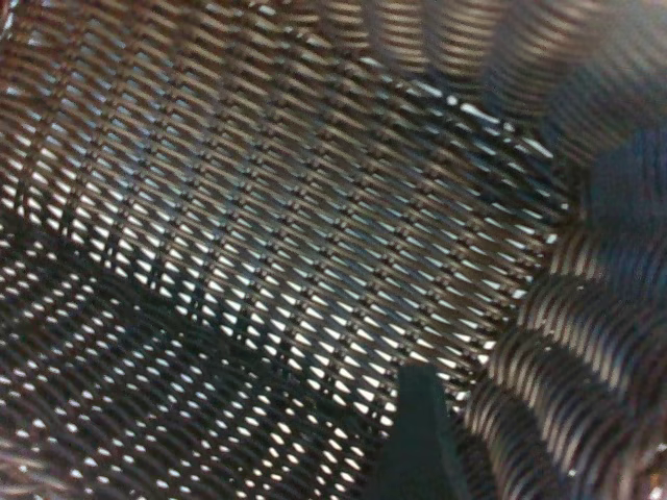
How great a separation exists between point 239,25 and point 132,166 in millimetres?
100

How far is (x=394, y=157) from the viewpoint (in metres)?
0.30

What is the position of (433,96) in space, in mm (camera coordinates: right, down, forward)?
(54, -79, 299)

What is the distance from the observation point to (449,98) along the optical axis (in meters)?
0.30

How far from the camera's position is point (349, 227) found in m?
0.31

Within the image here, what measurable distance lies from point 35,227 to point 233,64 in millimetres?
149

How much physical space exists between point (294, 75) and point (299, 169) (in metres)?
0.05

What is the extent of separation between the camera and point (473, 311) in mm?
301

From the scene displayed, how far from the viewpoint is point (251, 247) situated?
1.009 feet

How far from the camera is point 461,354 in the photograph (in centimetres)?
30.1

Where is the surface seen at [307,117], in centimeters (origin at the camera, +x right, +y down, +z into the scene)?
(-1.6, -7.0, 30.6)

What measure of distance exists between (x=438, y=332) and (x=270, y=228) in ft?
0.37

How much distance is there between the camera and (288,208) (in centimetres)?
30.7

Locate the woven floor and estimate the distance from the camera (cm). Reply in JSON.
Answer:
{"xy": [262, 230], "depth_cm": 30.7}

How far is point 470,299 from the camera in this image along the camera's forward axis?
0.988ft
